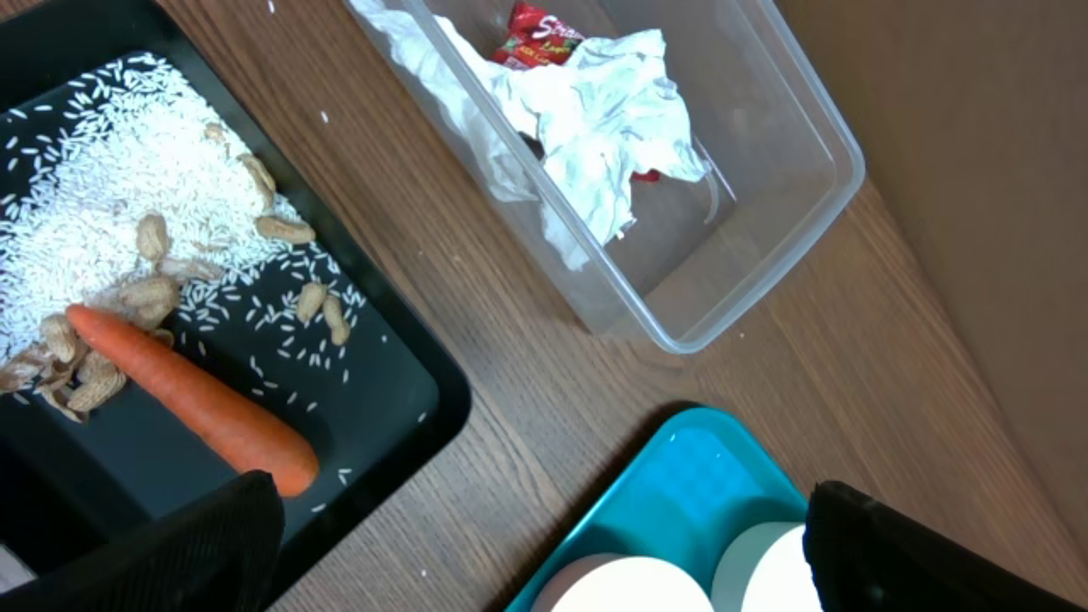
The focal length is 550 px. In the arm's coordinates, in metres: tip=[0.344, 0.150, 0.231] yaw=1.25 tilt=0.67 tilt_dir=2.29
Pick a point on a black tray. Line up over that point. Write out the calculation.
Black tray: at (107, 475)
Going straight down, the gripper lands at: (388, 409)
Error right in the image ≈ -0.130 m
Error up in the image ≈ -0.030 m
Image right, in the arm's axes = (cos(yaw), sin(yaw)) = (cos(1.25), sin(1.25)) = (0.315, 0.949)
Image up, in the arm's axes = (-sin(yaw), cos(yaw)) = (-0.949, 0.315)
Move = error right · image right + error up · image up = -0.130 · (0.315, 0.949) + (-0.030) · (-0.949, 0.315) = (-0.012, -0.133) m
New position = tip + move = (0.344, 0.150) + (-0.012, -0.133) = (0.332, 0.017) m
Distance to move = √((-0.012)² + (-0.133)²) = 0.134 m
Lined up before moving (within 0.02 m)? 0.134 ≥ 0.02, so no
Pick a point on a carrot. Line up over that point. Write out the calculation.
Carrot: at (240, 430)
Going straight down, the gripper lands at: (388, 409)
Error right in the image ≈ -0.071 m
Error up in the image ≈ -0.008 m
Image right, in the arm's axes = (cos(yaw), sin(yaw)) = (cos(1.25), sin(1.25)) = (0.315, 0.949)
Image up, in the arm's axes = (-sin(yaw), cos(yaw)) = (-0.949, 0.315)
Move = error right · image right + error up · image up = -0.071 · (0.315, 0.949) + (-0.008) · (-0.949, 0.315) = (-0.015, -0.070) m
New position = tip + move = (0.344, 0.150) + (-0.015, -0.070) = (0.329, 0.080) m
Distance to move = √((-0.015)² + (-0.070)²) = 0.072 m
Lined up before moving (within 0.02 m)? 0.072 ≥ 0.02, so no
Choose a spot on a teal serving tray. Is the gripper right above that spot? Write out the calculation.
Teal serving tray: at (704, 485)
Going straight down, the gripper lands at: (388, 409)
Error right in the image ≈ 0.217 m
Error up in the image ≈ -0.056 m
Image right, in the arm's axes = (cos(yaw), sin(yaw)) = (cos(1.25), sin(1.25)) = (0.315, 0.949)
Image up, in the arm's axes = (-sin(yaw), cos(yaw)) = (-0.949, 0.315)
Move = error right · image right + error up · image up = 0.217 · (0.315, 0.949) + (-0.056) · (-0.949, 0.315) = (0.121, 0.188) m
New position = tip + move = (0.344, 0.150) + (0.121, 0.188) = (0.465, 0.338) m
Distance to move = √(0.121² + 0.188²) = 0.224 m
Lined up (within 0.02 m)? 0.224 ≥ 0.02, so no
